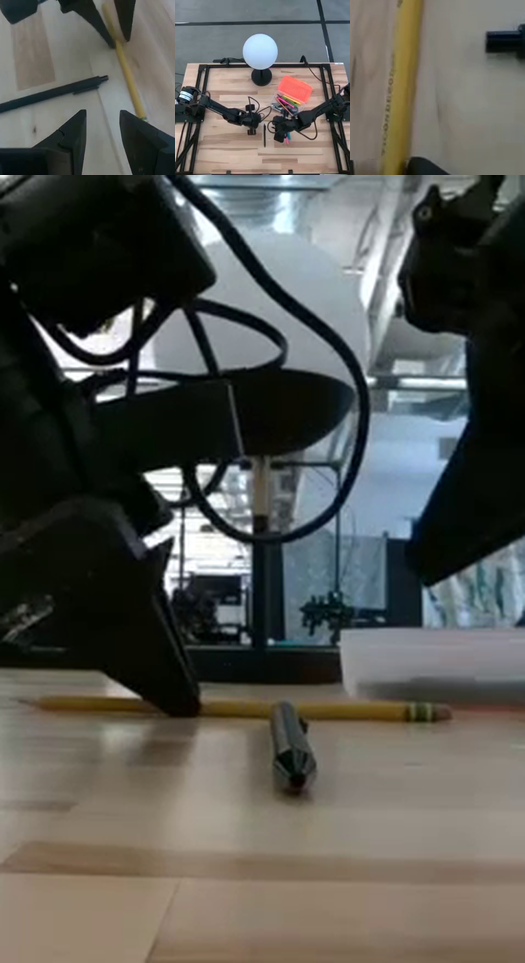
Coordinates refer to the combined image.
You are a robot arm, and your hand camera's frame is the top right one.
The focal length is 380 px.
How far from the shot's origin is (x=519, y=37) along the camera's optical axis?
0.11 metres

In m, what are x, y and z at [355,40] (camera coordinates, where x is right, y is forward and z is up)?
(-0.025, 0.111, 0.014)

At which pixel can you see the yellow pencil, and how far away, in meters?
(396, 85), 0.104 meters

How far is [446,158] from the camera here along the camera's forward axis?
0.10 m

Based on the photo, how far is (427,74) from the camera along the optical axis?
107 mm

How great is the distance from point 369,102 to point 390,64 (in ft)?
0.04

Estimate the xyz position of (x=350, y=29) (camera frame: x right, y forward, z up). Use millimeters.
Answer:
(-26, 112, 18)

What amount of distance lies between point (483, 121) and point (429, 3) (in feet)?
0.12

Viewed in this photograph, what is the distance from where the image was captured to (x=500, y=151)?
0.341 ft

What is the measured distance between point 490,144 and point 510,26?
0.03 m

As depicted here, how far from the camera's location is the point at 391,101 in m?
0.10

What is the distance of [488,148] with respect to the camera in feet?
0.34

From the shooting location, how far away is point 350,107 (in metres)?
0.10

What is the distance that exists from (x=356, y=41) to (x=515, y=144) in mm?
53

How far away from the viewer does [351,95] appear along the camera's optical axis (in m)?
0.10
